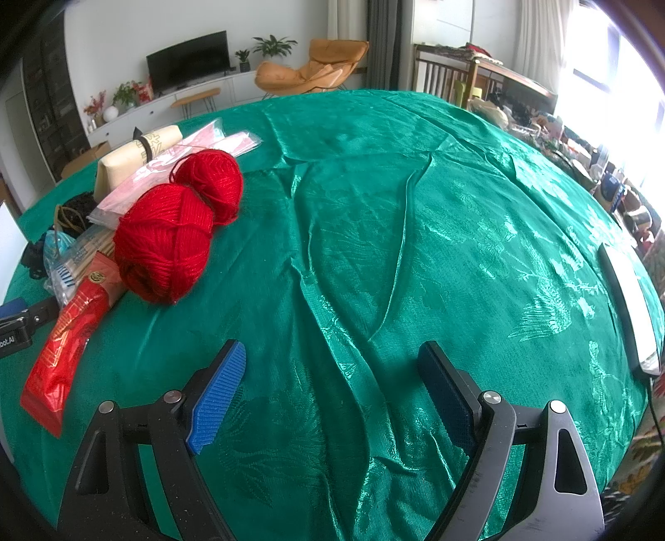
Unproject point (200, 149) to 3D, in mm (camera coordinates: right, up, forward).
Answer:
(-139, 137, 228)

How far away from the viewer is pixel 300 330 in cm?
12.7

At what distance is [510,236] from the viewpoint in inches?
6.78

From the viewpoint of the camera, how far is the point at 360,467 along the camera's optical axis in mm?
85

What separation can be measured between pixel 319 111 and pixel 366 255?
12.73 inches

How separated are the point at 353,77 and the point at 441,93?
971 millimetres

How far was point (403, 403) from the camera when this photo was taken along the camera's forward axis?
103 millimetres

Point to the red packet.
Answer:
(67,349)

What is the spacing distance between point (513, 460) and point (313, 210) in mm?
205

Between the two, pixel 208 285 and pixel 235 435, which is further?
pixel 208 285

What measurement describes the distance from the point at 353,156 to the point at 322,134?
7.5 cm

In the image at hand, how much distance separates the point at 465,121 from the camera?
0.355 metres

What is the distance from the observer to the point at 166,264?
0.365 ft

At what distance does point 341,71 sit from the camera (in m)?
1.326

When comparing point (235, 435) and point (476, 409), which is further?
point (235, 435)

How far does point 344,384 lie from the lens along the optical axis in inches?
4.32

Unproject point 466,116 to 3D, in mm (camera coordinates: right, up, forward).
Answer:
(264, 310, 377)

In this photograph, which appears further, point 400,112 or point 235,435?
point 400,112
